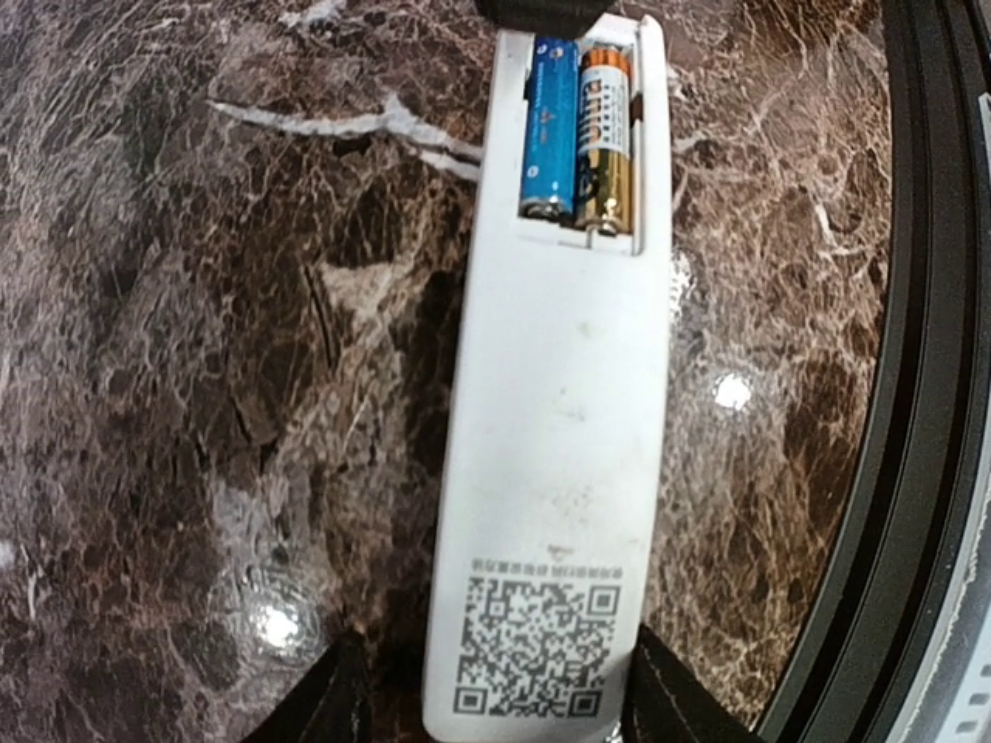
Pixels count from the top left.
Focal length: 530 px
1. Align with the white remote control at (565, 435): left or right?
right
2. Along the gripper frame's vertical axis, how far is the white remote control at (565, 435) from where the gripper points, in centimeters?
up 4.4 cm
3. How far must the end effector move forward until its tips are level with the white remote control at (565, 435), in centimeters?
about 0.9 cm
